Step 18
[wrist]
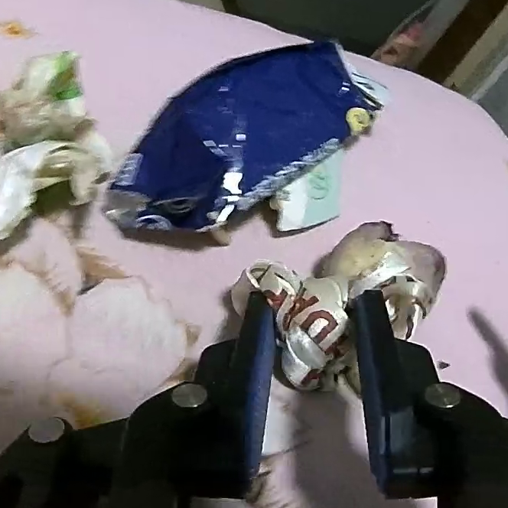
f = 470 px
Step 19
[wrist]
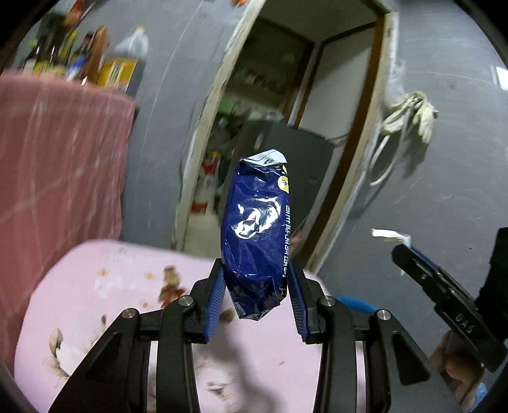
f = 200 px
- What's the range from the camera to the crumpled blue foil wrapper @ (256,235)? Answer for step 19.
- It's 115 mm away.
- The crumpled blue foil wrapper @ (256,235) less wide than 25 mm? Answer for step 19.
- No.
